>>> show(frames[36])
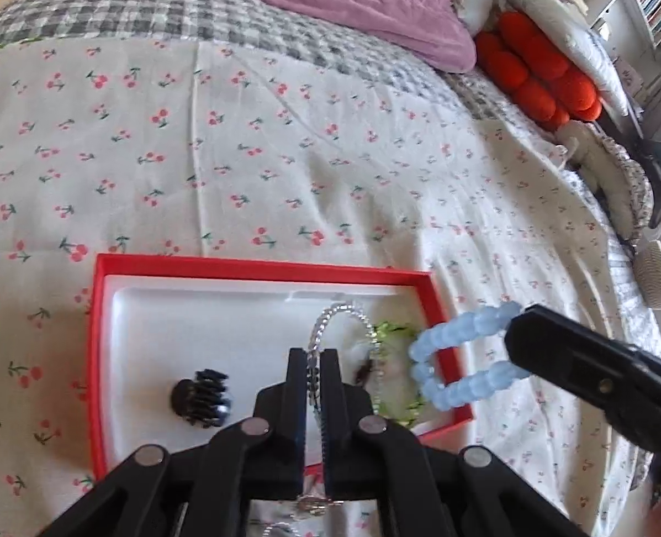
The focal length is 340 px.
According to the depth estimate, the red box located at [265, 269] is 15 cm from the camera.
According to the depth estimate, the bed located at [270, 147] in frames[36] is 26 cm from the camera.
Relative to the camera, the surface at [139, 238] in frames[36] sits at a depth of 18 cm.
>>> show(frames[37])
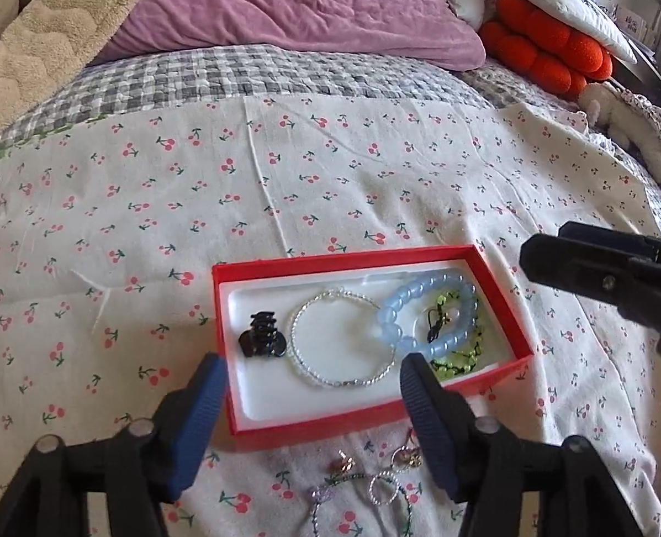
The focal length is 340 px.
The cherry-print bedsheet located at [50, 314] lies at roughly 18 cm from the camera.
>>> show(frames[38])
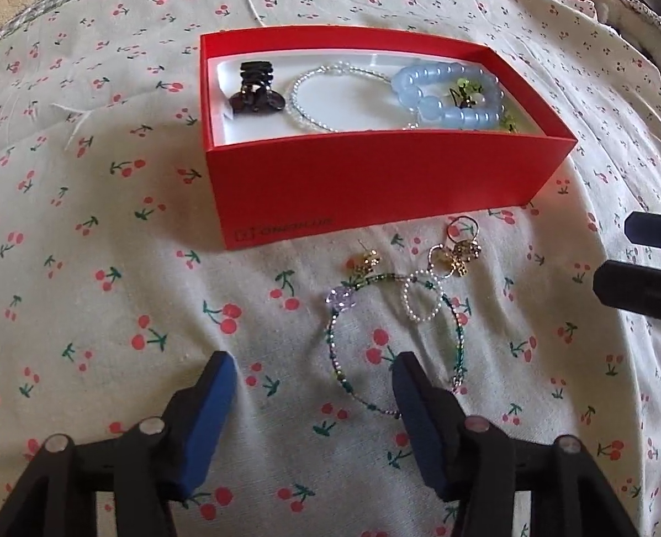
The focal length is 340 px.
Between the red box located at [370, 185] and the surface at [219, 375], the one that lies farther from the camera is the red box located at [370, 185].
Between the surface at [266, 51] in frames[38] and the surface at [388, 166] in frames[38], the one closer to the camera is the surface at [388, 166] in frames[38].
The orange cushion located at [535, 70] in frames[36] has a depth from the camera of 65 cm.
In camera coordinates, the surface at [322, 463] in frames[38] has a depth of 11 cm.
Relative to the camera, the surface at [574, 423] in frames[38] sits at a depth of 13 cm.
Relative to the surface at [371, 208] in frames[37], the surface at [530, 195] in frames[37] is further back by 6 cm.
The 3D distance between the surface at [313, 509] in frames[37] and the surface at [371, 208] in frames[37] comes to 25 cm.
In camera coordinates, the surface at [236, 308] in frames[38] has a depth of 13 cm.
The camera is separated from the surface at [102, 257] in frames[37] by 21 cm.
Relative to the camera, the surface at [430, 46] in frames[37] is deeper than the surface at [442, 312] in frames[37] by 35 cm.
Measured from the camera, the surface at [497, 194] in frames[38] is 16 cm away.
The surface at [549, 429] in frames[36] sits 26 cm from the camera.
